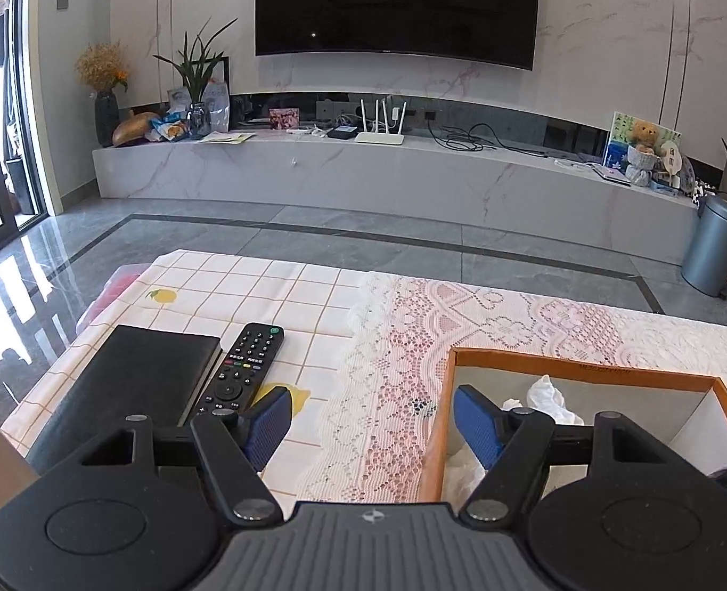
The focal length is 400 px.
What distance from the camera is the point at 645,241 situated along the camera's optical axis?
140.4 cm

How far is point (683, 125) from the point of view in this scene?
1274 millimetres

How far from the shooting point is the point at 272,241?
56.39 inches

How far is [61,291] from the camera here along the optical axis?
1156 mm

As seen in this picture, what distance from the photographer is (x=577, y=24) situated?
1.19 m

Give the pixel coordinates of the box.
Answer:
(584,370)

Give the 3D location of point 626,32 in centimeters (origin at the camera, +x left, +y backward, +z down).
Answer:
(-111.6, -113.7, -113.6)

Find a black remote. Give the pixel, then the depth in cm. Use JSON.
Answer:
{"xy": [246, 367], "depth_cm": 34.5}

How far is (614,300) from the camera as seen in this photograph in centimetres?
116.9

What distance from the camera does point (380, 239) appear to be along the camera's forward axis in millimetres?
1450

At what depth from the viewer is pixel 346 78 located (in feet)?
5.12

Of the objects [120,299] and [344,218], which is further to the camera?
[344,218]

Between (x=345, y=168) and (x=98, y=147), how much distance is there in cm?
140.8

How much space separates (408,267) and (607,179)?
37.06 inches

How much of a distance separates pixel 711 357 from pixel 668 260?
1427mm

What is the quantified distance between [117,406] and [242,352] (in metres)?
0.13

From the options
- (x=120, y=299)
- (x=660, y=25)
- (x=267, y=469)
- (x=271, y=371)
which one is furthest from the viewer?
(x=660, y=25)

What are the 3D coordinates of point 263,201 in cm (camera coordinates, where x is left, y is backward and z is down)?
(44.8, -171.0, -42.2)

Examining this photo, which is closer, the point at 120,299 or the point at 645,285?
the point at 120,299

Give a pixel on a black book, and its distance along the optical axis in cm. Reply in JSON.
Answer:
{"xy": [142, 370], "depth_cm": 33.3}
